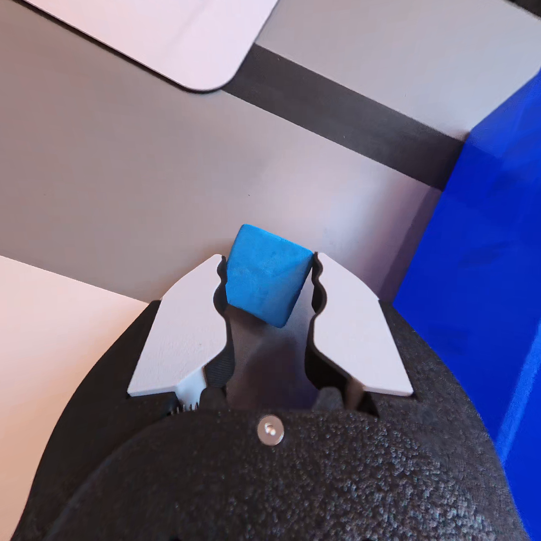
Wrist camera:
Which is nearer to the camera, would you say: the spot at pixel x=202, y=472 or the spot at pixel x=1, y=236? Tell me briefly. Going with the spot at pixel x=202, y=472.
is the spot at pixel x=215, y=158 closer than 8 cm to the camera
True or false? false
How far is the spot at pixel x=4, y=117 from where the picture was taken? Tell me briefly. About 16.1 cm.
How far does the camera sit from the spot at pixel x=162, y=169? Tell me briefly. Close to 16.8 cm.
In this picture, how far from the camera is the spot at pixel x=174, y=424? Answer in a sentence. That's 5.0 cm.
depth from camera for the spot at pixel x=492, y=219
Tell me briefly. 11.9 cm or so.
